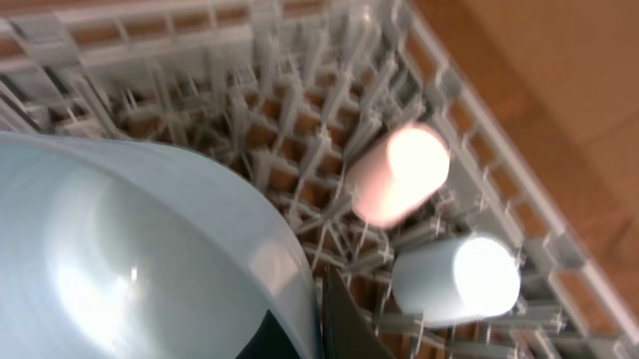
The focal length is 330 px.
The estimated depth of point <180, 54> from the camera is 31.9cm.
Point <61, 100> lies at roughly 30.3cm from the camera.
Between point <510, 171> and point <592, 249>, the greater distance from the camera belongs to point <592, 249>.
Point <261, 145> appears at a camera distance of 34.3cm.
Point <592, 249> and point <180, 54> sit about 54.1cm from each other.
